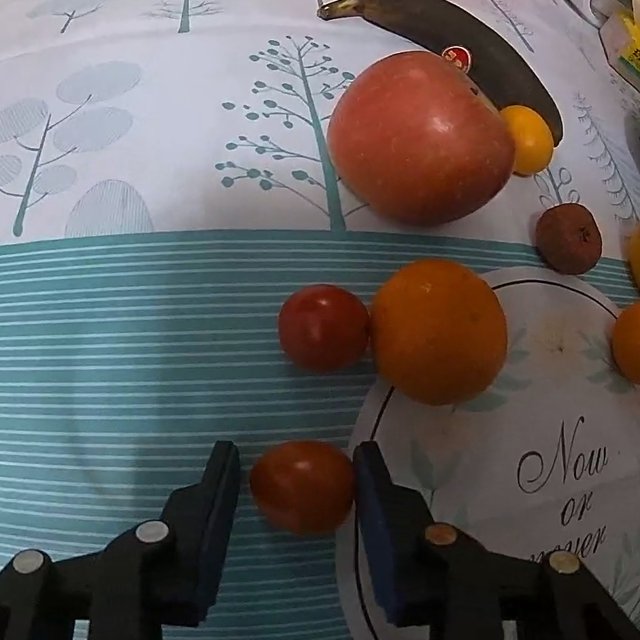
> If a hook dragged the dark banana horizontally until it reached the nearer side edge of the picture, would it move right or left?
right
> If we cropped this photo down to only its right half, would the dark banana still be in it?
yes
